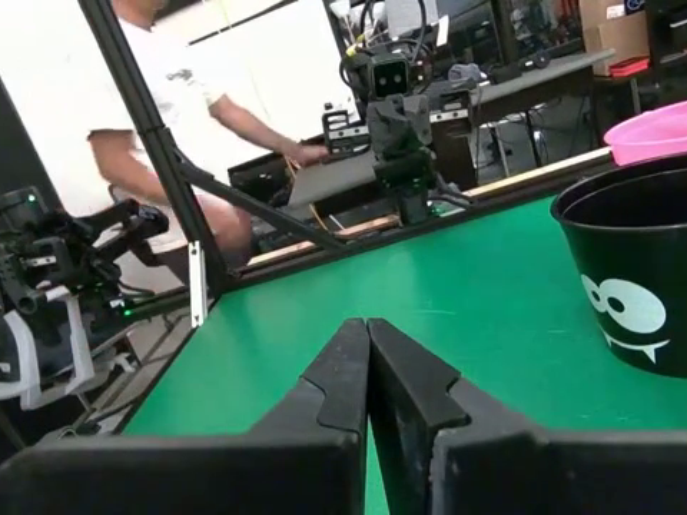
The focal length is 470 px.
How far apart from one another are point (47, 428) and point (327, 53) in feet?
8.641

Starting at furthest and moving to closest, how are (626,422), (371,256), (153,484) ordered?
1. (371,256)
2. (626,422)
3. (153,484)

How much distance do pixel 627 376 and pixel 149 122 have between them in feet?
2.236

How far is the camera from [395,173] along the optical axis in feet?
2.358

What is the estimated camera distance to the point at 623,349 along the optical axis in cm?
33.4

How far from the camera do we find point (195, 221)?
75.5 cm

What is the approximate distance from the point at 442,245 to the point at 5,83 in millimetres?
2587

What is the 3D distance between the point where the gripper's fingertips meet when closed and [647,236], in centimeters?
23.2

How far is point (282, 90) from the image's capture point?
10.368 feet

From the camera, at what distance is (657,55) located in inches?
81.29

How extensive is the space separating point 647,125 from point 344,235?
46.7 centimetres

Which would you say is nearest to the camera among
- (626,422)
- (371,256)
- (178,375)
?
(626,422)

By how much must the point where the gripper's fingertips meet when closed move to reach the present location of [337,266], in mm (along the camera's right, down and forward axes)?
(-17, -4, 632)

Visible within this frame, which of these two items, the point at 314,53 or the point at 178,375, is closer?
the point at 178,375

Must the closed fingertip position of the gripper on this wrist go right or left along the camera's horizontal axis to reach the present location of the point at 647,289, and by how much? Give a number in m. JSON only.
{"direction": "right", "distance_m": 0.179}

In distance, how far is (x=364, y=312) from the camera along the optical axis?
0.560 meters

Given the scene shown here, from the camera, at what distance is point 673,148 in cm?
40.1

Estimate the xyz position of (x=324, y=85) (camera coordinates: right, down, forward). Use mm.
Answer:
(-132, -1162, 3125)

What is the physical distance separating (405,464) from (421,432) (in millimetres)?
13

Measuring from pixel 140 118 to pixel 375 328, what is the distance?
0.709 metres

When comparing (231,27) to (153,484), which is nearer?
(153,484)

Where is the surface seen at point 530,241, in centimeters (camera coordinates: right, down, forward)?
(23.4, -2.1, 59.2)

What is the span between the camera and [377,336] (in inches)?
3.70

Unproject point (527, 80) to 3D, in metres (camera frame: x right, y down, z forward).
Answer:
(0.408, -0.394, 1.044)

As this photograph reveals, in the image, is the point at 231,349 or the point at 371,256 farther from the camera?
the point at 371,256

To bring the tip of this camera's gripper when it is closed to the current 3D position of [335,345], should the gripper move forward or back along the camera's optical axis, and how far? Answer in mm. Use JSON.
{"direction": "back", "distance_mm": 20}

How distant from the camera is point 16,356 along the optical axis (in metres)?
1.649
